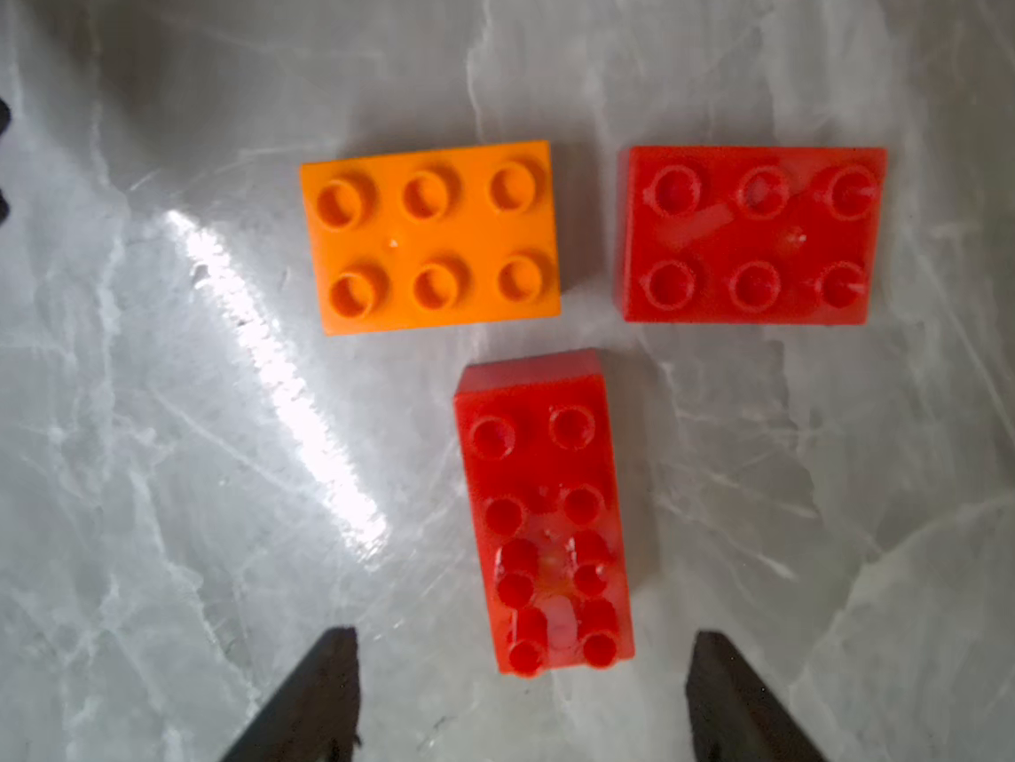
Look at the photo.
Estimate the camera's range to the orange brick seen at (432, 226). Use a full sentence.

The distance from the camera to the orange brick seen at (432, 226) is 11.5 cm.

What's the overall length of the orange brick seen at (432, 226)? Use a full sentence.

Judging from the image, the orange brick seen at (432, 226) is about 4.7 cm long.

